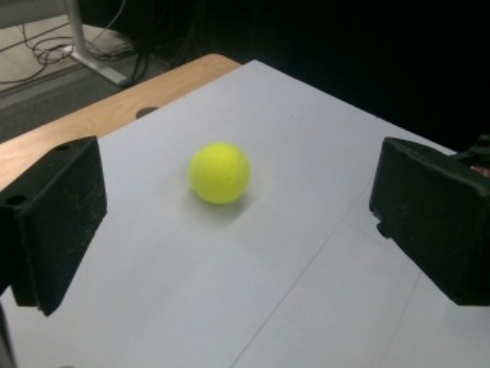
(1) What width must the gripper clear to close on the ball at pixel (219, 174)?
Solution: I'd estimate 0.065 metres.
(2) What's the distance to the ball at pixel (219, 174) from the camera position?
Solution: Roughly 0.336 metres from the viewpoint.
